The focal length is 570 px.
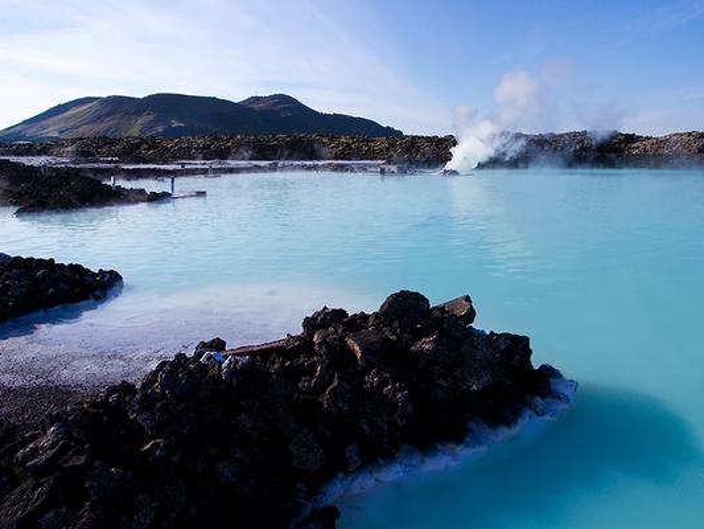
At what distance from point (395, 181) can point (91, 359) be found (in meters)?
22.3

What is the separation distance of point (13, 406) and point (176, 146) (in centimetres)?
4649

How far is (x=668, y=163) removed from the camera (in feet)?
112

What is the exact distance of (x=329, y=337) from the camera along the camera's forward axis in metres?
4.66

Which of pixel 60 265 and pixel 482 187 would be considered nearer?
pixel 60 265

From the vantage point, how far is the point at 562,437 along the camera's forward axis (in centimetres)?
449

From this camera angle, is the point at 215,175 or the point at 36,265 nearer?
the point at 36,265

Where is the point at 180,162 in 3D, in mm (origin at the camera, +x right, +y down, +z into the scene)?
(-12476, -7479, 42106)

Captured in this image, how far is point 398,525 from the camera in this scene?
3.71m

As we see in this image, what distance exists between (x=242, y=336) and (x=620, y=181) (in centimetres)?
2469

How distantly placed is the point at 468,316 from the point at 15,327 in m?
5.37

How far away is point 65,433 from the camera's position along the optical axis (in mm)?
3494

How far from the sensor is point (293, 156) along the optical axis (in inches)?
1843

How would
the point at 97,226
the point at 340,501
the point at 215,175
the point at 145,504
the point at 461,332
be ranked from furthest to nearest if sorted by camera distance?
the point at 215,175
the point at 97,226
the point at 461,332
the point at 340,501
the point at 145,504

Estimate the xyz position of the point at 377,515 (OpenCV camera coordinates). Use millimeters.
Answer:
(170, 1657, 3744)

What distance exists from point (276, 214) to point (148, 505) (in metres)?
13.9

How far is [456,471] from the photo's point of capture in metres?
4.12

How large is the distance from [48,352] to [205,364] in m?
2.98

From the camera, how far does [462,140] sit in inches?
1436

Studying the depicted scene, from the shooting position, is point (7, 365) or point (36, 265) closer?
point (7, 365)

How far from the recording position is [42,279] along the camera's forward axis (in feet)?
25.5

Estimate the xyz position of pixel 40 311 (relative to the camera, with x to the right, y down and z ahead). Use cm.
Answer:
(-397, 60, 748)

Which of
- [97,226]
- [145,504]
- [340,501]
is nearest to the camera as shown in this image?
[145,504]
